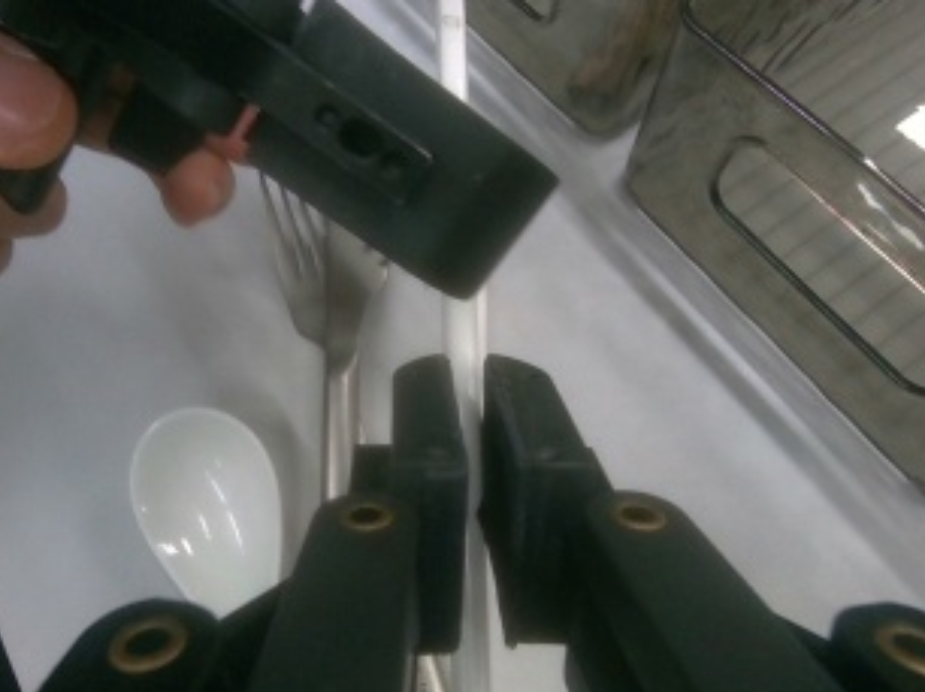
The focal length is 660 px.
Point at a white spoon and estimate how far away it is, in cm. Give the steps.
Location: (207, 485)
Opposite edges: (149, 538), (273, 475)
Span in the image = sqrt((273 - 149)**2 + (538 - 475)**2) = 139 px
Real span ~ 4.0 cm
Depth = focal length * real span / span in the image = 660 * 4.0 / 139 = 19.0 cm
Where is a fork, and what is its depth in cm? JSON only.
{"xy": [331, 267], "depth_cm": 21.9}
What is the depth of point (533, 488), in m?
0.07
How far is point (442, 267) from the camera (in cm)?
9.3
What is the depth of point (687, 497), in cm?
20.1
